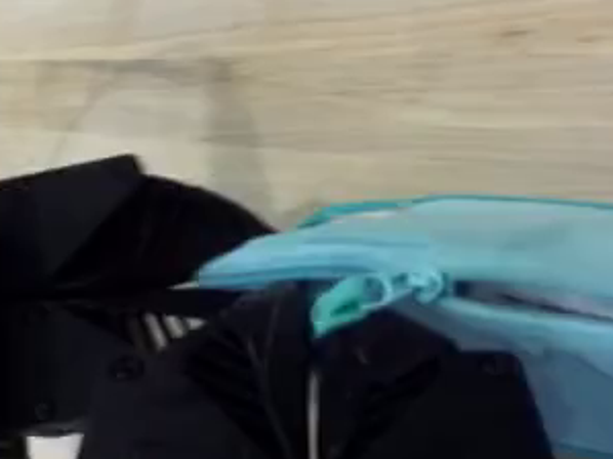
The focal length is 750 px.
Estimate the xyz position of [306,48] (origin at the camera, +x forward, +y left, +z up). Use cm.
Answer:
(36.9, 0.0, 8.8)

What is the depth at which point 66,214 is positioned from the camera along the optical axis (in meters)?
0.25

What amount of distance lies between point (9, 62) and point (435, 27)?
0.32 m

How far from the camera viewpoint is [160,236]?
254 mm

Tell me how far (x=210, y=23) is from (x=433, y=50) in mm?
140

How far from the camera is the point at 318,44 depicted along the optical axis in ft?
1.20

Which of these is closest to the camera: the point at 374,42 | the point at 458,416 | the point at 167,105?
the point at 458,416

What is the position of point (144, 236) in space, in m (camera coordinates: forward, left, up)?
(0.253, 0.055, -0.003)

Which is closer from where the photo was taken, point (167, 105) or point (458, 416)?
point (458, 416)

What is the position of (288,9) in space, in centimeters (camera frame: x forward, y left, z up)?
(38.1, 0.9, 11.1)

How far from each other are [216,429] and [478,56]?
0.23 metres

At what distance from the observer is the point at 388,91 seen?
338 mm

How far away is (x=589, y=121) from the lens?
28.4 centimetres

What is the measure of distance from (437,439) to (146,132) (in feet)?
1.09

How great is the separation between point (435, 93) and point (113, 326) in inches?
6.70

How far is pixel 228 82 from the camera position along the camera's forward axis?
0.40 m

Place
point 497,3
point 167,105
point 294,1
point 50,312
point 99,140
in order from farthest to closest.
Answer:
point 99,140 → point 167,105 → point 294,1 → point 497,3 → point 50,312

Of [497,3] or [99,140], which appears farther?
[99,140]

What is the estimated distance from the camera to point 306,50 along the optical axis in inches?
14.51

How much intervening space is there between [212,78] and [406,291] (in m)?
0.24

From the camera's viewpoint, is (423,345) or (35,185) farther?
(35,185)

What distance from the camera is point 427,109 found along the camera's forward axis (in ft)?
1.07

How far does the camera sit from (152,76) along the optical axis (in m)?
0.43
